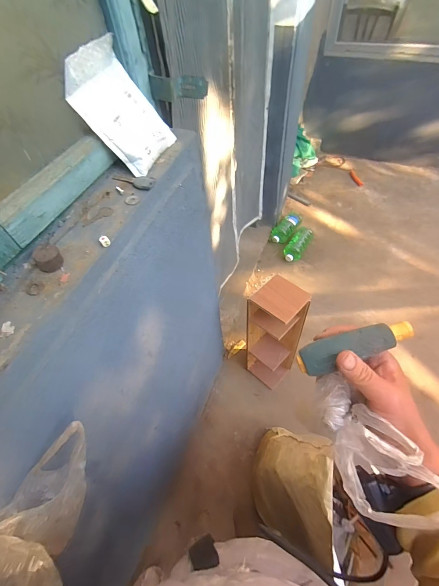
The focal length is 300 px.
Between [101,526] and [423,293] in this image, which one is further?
[423,293]

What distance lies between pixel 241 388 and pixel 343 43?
2.332 metres

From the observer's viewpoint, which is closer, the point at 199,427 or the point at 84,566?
the point at 84,566

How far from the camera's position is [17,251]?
15.90 inches

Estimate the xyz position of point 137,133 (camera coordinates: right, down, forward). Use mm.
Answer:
(-140, -270, 505)

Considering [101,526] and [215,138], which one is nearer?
[101,526]

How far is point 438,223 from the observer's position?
196.9 centimetres

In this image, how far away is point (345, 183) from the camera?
7.293 feet

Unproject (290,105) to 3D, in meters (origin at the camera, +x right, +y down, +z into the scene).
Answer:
(0.336, -0.888, 1.411)

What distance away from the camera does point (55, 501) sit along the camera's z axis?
0.380 meters

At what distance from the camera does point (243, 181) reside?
1.638 m

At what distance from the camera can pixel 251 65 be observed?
1.215 m

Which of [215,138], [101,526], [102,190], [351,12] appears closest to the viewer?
[102,190]

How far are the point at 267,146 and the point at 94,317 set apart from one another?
140.2 centimetres

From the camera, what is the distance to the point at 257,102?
1.337 meters

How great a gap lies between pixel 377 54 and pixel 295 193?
1.023 meters

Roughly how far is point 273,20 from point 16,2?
3.667ft

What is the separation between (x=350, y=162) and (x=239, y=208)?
128.6cm

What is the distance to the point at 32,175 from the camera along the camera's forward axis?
0.419 metres

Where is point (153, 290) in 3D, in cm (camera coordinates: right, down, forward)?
(-13.1, -0.6, 59.4)

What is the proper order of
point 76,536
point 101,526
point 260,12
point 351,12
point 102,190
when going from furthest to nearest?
point 351,12 > point 260,12 > point 101,526 > point 76,536 > point 102,190

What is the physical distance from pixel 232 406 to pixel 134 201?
1081 millimetres

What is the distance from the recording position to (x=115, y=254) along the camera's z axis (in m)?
0.454
